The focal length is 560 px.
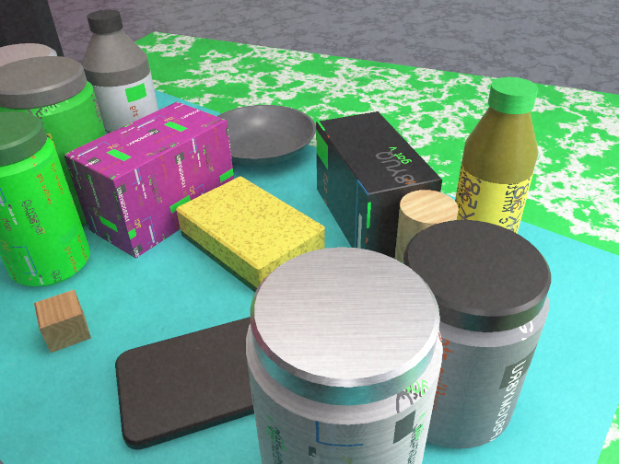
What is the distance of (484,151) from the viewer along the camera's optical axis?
1.245 ft

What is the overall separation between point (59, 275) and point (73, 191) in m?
0.080

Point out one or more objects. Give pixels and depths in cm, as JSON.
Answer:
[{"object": "bottle", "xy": [117, 72], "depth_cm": 53.1}, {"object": "bowl", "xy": [267, 133], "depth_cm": 62.8}, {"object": "jar", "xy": [480, 323], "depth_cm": 26.1}, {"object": "cube", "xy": [62, 320], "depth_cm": 38.0}]

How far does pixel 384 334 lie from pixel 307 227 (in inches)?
9.49

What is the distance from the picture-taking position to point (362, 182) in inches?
16.47

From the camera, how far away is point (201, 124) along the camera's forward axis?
1.598 ft

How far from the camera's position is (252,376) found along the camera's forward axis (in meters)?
0.224

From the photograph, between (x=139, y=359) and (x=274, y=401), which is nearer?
(x=274, y=401)

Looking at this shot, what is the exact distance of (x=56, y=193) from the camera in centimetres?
41.0

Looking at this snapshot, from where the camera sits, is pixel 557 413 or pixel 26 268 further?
pixel 26 268

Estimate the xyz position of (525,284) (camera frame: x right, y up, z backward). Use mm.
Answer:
(105, -25, -270)

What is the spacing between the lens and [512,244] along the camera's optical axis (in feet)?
0.965

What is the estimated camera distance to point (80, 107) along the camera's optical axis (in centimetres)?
45.1

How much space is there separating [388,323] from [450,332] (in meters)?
0.067

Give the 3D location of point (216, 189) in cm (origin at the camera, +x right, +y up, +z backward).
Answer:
(-8.2, 3.8, -49.4)

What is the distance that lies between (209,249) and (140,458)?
17.8cm

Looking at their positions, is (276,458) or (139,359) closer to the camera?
(276,458)

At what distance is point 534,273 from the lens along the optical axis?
0.276m
